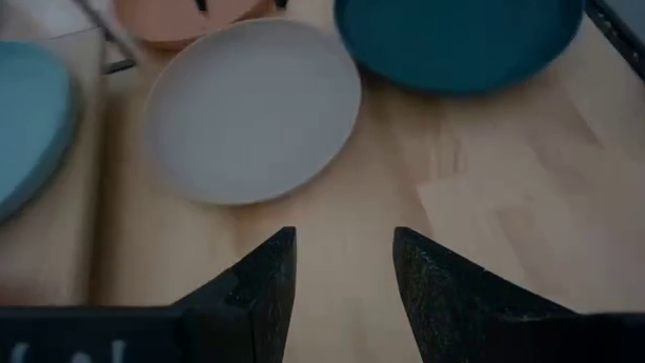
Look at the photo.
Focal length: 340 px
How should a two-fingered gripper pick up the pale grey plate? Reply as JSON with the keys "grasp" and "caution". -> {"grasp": "pinch the rim with one finger on each side of the edge", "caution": "close gently, keep it level while lifting, and avoid bumping the neighbouring dishes"}
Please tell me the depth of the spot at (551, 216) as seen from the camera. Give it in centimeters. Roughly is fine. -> 24 cm.
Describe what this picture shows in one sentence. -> A dark two-fingered gripper is above a light wooden surface with several round, plate-like dishes in different colours, seen in dim light.
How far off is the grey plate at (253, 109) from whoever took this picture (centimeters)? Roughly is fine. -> 31 cm.
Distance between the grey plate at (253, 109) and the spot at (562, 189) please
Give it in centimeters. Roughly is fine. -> 25 cm.
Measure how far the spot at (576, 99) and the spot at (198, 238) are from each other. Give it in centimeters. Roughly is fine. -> 32 cm.
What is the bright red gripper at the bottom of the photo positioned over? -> The gripper is black, not bright red, and it is over a wooden surface.
